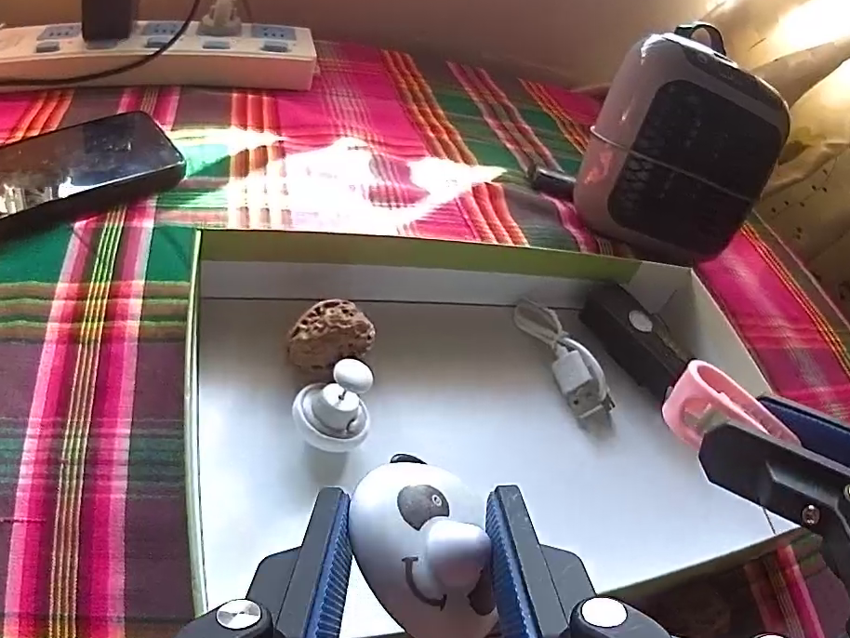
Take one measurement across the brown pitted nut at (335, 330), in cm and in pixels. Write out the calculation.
Real span: about 3.0 cm
Edge pixels: (288, 357), (364, 315)
Span in the image = sqrt((364 - 288)^2 + (357 - 315)^2) = 87 px
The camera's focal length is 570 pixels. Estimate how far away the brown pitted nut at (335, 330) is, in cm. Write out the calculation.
Distance from the camera = focal length * real span / span in the image = 570 * 3.0 / 87 = 19.7 cm
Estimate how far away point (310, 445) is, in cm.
18.7
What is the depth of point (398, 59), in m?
0.454
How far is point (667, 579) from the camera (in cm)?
15.3
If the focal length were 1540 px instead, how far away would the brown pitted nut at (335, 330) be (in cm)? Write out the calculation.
Distance from the camera = focal length * real span / span in the image = 1540 * 3.0 / 87 = 53.1 cm
